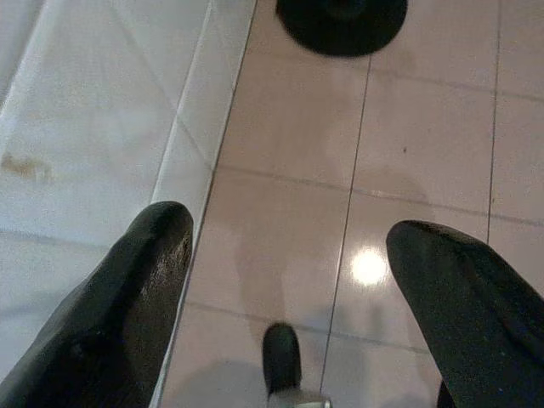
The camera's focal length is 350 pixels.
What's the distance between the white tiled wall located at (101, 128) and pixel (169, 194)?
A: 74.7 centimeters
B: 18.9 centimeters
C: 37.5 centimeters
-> B: 18.9 centimeters
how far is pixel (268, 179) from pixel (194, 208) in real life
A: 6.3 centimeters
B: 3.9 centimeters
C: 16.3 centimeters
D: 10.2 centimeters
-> C: 16.3 centimeters
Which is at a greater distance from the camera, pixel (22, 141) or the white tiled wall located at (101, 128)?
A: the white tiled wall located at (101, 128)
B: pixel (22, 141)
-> A: the white tiled wall located at (101, 128)
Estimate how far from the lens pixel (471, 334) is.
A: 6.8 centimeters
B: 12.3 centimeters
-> A: 6.8 centimeters
